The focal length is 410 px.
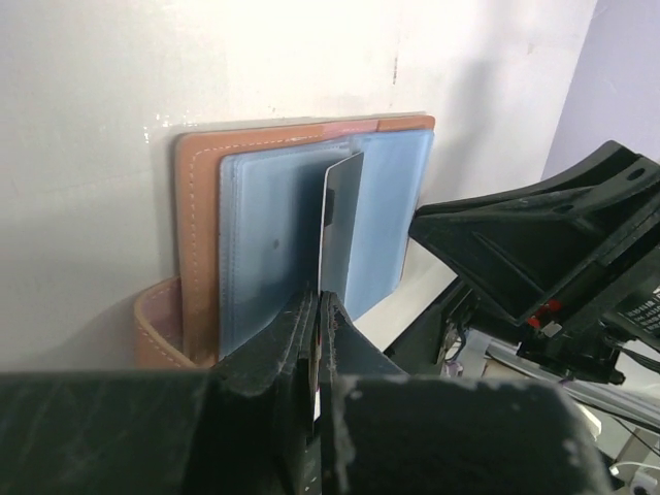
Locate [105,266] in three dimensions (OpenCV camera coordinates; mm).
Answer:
(-59, 5, 105)

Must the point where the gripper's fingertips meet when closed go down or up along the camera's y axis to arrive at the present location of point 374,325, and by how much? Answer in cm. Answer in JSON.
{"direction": "down", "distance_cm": 3.5}

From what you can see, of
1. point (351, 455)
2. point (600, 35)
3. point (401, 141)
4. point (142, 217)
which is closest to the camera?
point (351, 455)

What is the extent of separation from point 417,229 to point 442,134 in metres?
0.065

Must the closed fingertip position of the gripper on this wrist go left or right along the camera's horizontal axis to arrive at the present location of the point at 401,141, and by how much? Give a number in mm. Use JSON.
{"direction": "right", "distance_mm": 39}

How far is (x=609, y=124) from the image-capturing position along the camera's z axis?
58.6 centimetres

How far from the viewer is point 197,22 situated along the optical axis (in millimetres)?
103

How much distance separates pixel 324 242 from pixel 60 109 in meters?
0.095

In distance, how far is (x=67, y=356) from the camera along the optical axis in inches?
4.12

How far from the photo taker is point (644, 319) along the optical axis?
0.642 feet

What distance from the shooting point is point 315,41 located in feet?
0.451

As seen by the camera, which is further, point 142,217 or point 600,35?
point 600,35

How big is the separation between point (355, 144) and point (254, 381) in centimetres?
11.8

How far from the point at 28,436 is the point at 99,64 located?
85mm

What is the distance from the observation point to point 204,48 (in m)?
0.106

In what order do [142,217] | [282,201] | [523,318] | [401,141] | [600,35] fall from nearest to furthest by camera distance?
[142,217] < [282,201] < [401,141] < [523,318] < [600,35]

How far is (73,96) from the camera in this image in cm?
8.6

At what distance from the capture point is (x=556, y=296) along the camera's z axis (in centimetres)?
20.4

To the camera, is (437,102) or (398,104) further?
(437,102)

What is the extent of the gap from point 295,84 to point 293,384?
106mm

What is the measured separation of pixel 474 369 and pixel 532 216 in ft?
1.706

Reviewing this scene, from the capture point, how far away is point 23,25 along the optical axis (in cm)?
7.6

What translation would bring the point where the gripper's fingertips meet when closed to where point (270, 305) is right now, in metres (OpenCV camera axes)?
(-0.017, 0.005, 0.001)

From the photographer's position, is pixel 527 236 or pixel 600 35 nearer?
pixel 527 236

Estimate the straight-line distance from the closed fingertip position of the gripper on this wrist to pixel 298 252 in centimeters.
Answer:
1.7

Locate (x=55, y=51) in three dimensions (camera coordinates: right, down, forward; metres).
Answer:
(-0.056, -0.040, 0.081)

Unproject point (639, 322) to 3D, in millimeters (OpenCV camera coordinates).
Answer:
(156, 37, 197)
